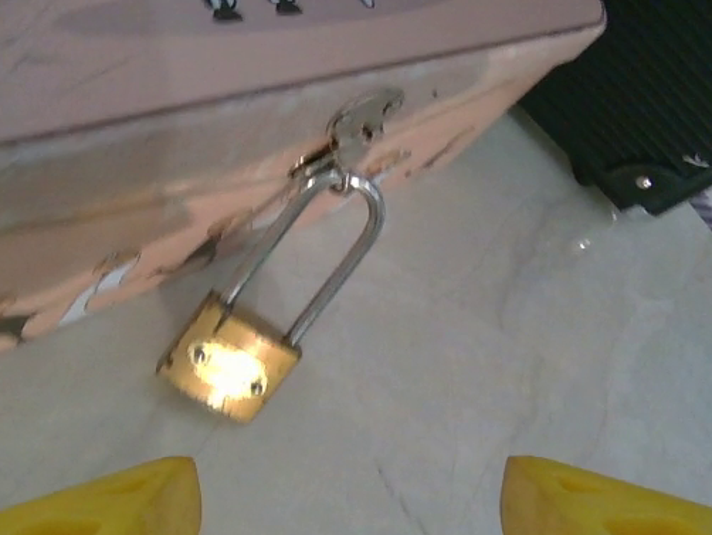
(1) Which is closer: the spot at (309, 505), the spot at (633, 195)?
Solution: Between the spot at (309, 505) and the spot at (633, 195), the one that comes first in depth is the spot at (309, 505).
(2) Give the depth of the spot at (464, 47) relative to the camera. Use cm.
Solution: The photo places the spot at (464, 47) at a depth of 13.9 centimeters.
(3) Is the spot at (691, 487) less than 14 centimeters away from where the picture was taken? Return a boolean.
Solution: false
